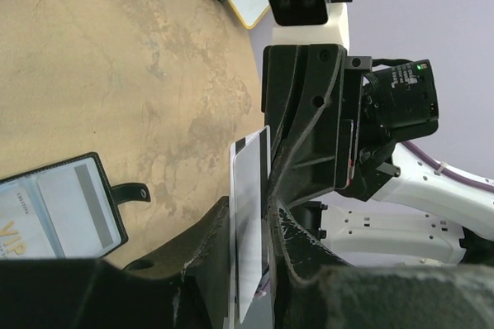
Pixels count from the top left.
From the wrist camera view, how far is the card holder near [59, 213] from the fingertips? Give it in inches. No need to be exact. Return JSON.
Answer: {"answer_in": 9}
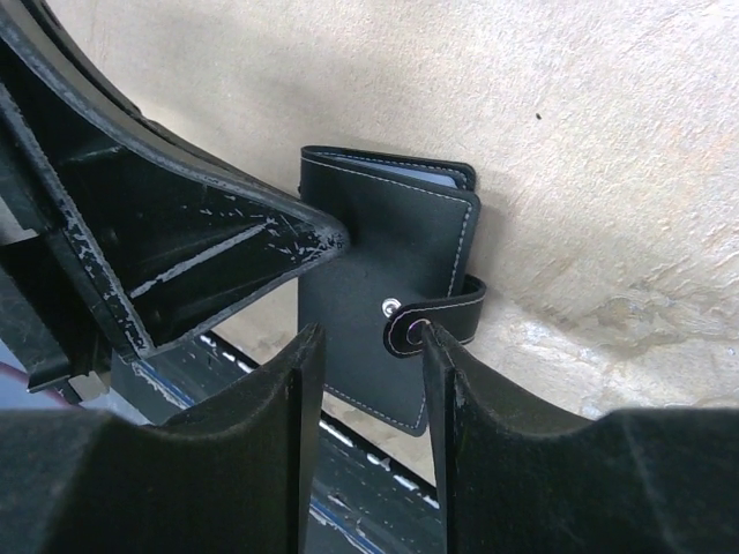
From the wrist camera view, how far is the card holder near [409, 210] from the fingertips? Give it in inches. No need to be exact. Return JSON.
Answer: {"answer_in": 2}
